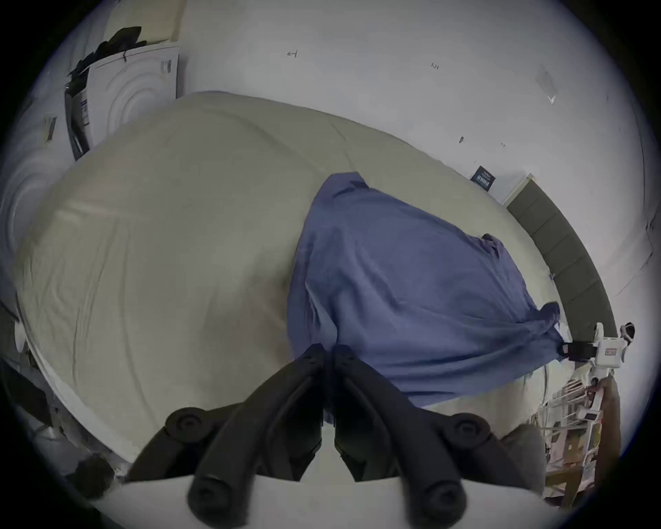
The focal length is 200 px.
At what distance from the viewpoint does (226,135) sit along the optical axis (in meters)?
0.338

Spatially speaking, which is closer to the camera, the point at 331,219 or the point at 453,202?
the point at 331,219

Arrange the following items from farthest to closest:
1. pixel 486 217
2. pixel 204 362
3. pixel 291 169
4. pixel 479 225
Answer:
pixel 486 217
pixel 479 225
pixel 291 169
pixel 204 362

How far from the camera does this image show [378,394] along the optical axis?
0.200 ft

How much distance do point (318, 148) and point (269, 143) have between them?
11.7 cm

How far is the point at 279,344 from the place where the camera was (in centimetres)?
16.5

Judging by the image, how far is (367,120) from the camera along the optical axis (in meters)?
0.800

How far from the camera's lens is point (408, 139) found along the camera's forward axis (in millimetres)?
852

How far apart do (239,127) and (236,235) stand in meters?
0.374

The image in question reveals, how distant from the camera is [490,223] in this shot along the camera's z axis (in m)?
0.560

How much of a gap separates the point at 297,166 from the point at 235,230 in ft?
0.616

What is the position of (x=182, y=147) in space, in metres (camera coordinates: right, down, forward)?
(-0.307, -0.244, 0.277)

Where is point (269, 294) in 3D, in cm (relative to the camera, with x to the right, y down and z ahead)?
(-6.1, 2.9, 18.5)

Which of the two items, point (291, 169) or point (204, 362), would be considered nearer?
point (204, 362)

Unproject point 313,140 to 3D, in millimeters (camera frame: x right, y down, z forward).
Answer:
(-43, -314, 428)

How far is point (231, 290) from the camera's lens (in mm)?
175

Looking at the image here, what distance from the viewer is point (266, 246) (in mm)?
214

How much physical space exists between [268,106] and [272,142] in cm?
42.2

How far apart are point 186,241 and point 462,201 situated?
75.5cm

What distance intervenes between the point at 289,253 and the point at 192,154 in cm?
29.8

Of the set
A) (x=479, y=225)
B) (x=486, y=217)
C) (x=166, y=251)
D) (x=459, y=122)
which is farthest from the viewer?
(x=459, y=122)

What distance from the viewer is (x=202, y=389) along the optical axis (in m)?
0.123

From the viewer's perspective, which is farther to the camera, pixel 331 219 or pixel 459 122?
pixel 459 122
